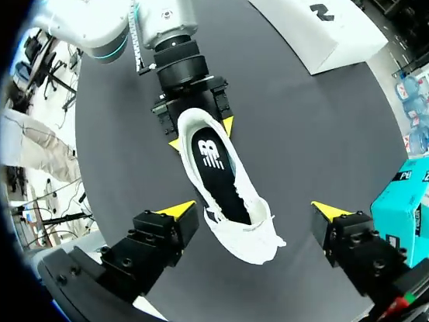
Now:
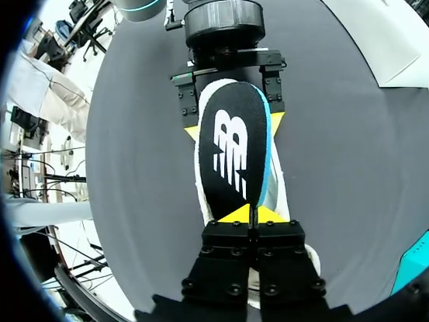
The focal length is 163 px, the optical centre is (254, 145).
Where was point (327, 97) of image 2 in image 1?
[266, 96]
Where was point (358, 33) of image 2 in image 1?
[288, 33]
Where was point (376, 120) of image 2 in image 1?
[311, 102]
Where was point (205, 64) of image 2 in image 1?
[173, 96]
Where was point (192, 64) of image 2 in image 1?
[163, 96]
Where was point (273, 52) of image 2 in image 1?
[217, 78]
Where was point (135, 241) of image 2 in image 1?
hidden
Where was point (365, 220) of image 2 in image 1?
[321, 180]
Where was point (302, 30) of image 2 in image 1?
[240, 43]
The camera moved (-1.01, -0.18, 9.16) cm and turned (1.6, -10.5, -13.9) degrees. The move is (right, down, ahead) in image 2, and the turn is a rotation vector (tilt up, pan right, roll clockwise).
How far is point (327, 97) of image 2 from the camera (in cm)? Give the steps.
In image 1: (266, 96)
Lens distortion: too large to triangulate
Depth ≈ 24.5 cm
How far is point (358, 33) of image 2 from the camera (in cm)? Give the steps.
In image 1: (288, 33)
Lens distortion: too large to triangulate
Depth ≈ 24.7 cm
